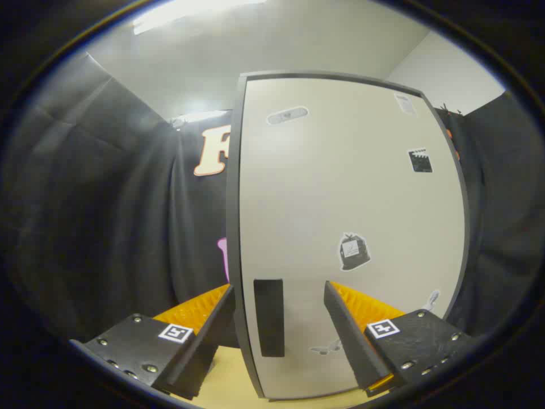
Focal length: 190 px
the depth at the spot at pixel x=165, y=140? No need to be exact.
779 mm
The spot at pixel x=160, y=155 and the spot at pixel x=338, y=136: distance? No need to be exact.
833 mm
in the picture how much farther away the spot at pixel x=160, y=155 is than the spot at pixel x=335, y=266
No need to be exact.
538 mm
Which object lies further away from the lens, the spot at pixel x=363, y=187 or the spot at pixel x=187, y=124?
the spot at pixel x=187, y=124
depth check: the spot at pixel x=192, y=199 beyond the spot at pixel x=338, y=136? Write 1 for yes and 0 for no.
1
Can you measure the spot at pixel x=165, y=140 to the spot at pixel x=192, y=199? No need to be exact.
405 mm
